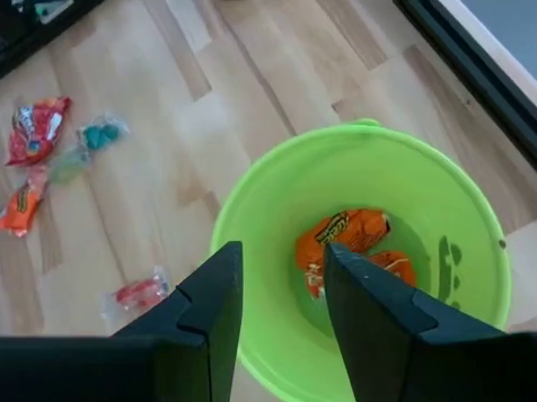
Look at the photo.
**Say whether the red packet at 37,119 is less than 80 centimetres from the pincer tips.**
yep

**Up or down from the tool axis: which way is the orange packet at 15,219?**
down

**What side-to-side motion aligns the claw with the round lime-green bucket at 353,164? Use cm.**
4.9 centimetres to the right

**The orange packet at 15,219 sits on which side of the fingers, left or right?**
left

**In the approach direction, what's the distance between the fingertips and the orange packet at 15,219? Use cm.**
26.9 centimetres

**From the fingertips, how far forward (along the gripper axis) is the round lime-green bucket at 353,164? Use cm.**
12.8 centimetres

